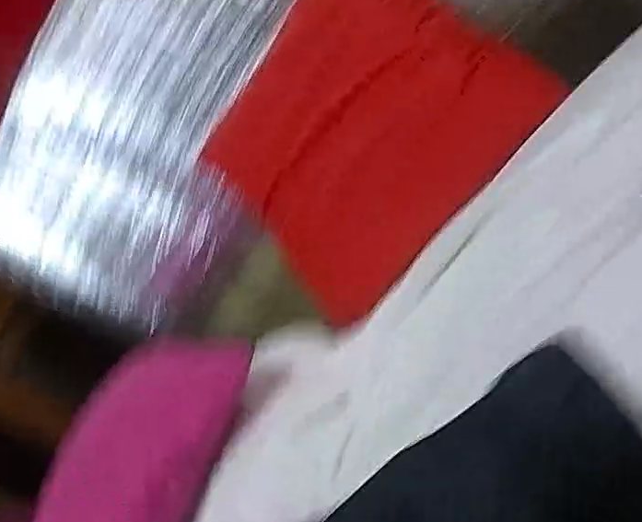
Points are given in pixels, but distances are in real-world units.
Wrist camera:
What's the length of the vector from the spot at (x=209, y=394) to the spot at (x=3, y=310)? Best guess: 65.0 cm.
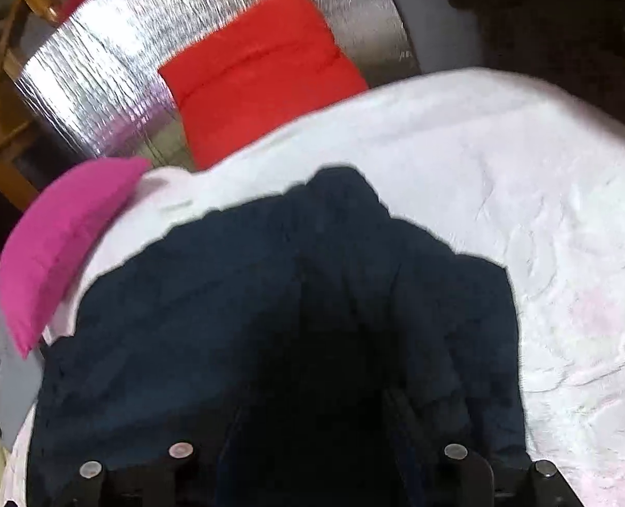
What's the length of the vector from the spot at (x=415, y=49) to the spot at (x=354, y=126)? Best guess: 49.8 cm.
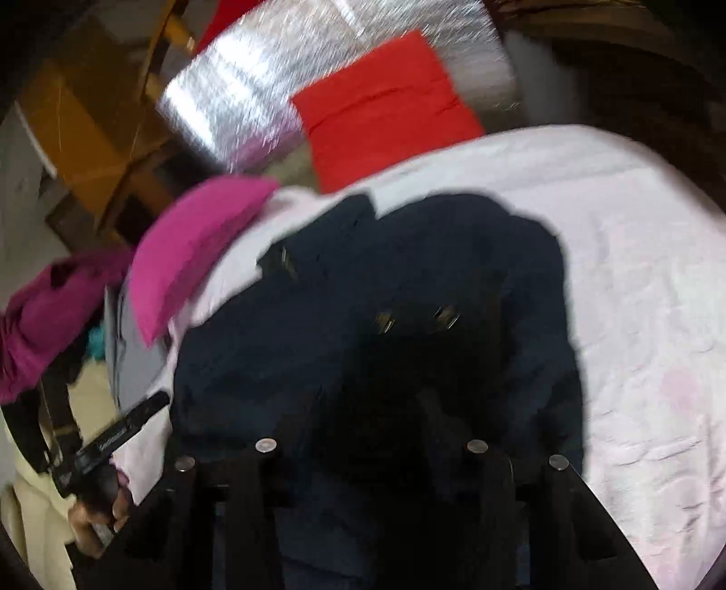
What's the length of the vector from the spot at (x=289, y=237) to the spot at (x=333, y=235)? Best guess: 6.4 cm.
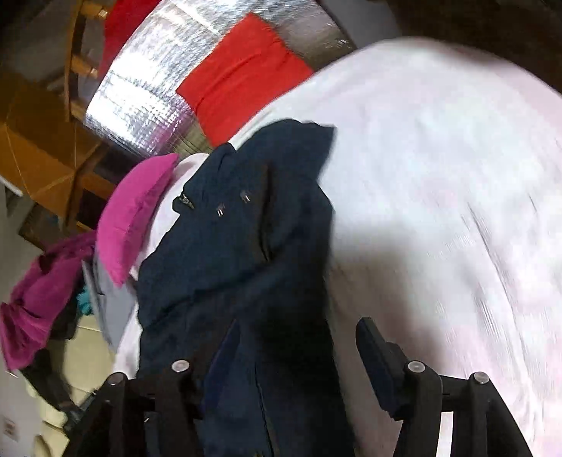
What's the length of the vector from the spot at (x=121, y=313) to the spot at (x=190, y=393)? Best guess: 76.7 cm.
